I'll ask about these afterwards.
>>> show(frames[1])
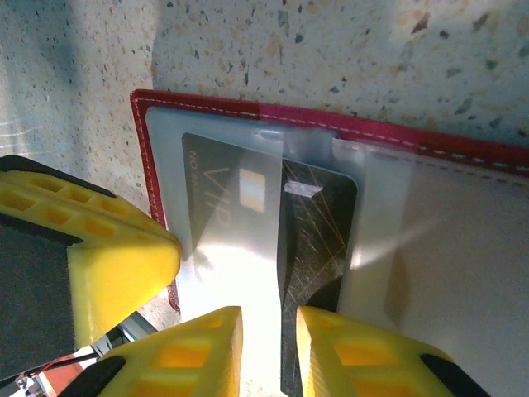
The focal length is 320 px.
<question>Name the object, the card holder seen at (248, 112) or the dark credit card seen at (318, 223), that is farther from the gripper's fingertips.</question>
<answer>the card holder</answer>
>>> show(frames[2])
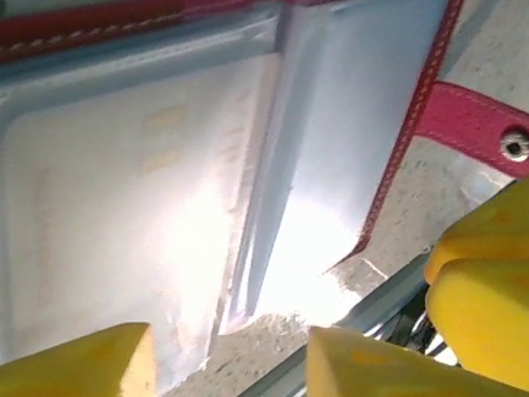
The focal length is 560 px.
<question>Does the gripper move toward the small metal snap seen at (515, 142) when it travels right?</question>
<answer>yes</answer>
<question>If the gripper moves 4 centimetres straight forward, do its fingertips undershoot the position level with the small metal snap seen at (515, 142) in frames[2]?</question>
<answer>yes</answer>
